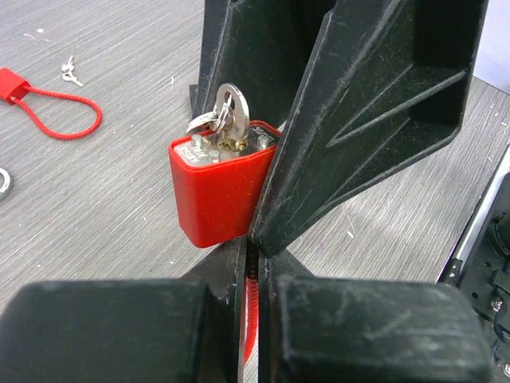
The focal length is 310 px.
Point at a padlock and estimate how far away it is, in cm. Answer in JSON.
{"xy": [220, 163], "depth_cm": 8.5}
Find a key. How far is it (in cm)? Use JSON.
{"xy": [68, 76], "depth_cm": 40.1}
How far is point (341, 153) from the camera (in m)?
0.094
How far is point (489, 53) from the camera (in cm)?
48.8
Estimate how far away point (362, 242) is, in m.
0.328
